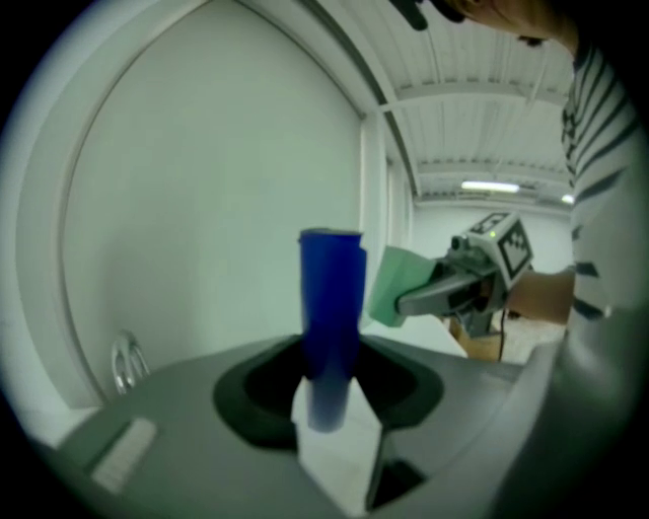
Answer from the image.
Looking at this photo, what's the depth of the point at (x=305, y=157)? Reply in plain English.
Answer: 2.2 feet or so.
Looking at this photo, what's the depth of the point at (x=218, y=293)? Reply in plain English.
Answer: 1.4 feet or so.
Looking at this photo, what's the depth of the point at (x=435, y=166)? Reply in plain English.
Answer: 7.1 feet or so.
